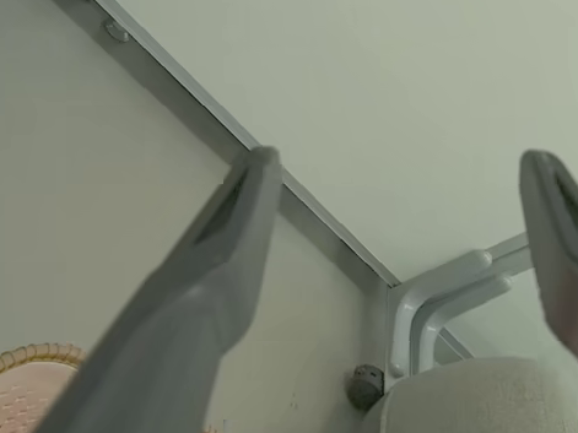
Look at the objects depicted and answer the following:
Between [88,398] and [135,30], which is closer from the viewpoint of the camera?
[88,398]

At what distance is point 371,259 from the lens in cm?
97.1

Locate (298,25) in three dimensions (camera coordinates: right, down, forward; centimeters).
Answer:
(1.1, -23.2, 71.1)

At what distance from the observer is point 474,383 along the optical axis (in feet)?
2.304

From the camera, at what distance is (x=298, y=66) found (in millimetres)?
750

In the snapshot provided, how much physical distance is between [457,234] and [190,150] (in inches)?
16.28

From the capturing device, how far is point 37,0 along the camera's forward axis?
74.8 centimetres

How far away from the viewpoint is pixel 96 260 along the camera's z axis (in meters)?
0.677

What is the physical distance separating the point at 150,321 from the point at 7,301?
568 mm

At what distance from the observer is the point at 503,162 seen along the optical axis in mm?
799

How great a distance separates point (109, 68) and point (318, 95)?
10.74 inches

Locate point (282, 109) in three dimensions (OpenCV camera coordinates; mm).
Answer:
(-8, -143, 801)

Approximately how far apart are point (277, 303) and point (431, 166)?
28.8 cm

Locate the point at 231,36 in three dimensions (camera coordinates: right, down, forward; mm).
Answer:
(-71, -223, 737)

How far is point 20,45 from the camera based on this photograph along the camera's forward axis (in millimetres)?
707

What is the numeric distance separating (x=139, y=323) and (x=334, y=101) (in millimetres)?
723

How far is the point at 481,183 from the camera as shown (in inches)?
32.71

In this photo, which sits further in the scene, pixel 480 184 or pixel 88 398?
pixel 480 184

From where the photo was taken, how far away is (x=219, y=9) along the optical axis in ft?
2.349

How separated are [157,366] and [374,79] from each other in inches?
27.82
